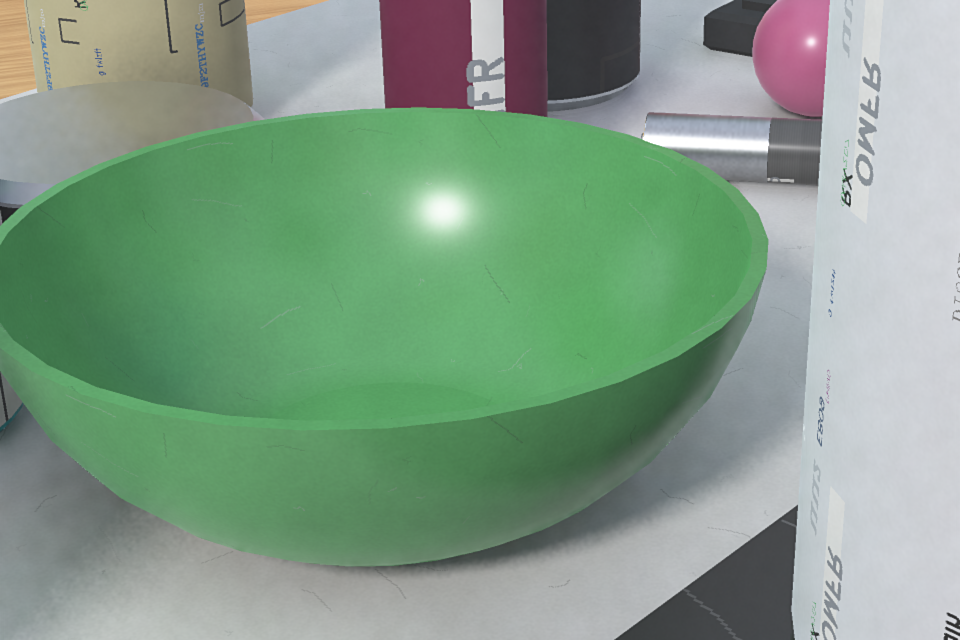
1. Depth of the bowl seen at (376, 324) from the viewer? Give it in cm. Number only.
38.9
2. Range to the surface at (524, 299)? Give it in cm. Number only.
38.4
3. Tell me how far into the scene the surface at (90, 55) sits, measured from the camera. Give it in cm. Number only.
50.2
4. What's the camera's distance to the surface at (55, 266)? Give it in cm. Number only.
35.1
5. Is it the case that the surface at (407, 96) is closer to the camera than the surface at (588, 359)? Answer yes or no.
No.
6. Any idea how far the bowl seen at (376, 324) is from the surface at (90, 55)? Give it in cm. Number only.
16.5
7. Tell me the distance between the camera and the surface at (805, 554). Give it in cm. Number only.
22.0
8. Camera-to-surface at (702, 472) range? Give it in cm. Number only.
34.6
